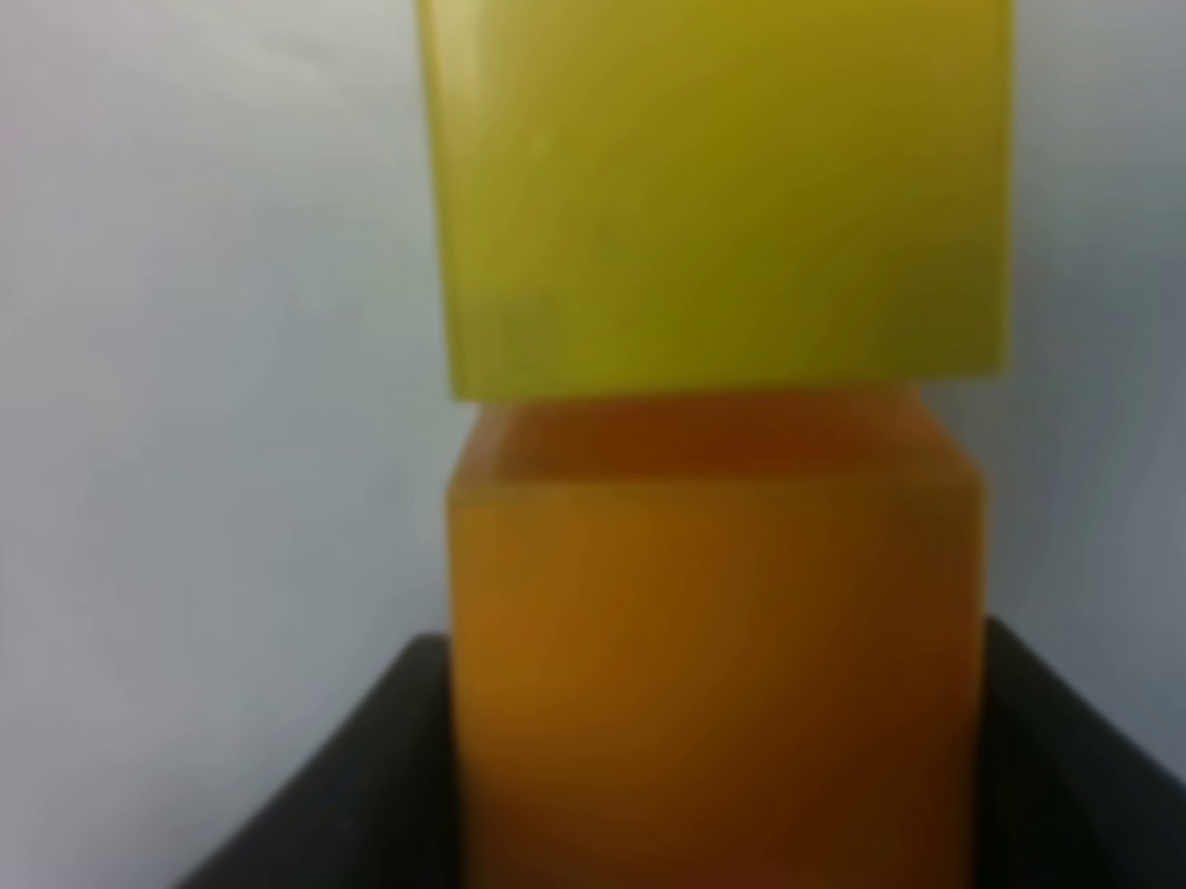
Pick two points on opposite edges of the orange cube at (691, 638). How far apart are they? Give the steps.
Physical span ≈ 4.0 cm
Endpoints: (454, 638), (983, 638)
Span in pixels = 983 − 454 = 529 px
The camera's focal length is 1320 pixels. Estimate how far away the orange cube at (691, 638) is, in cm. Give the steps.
Distance = focal length × physical span ÷ span in pixels = 1320 × 4.0 ÷ 529 = 10.0 cm
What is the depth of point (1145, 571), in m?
0.14
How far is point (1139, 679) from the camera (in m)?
0.10
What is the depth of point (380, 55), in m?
0.13
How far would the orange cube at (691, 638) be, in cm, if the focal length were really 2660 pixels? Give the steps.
Distance = focal length × physical span ÷ span in pixels = 2660 × 4.0 ÷ 529 = 20.1 cm
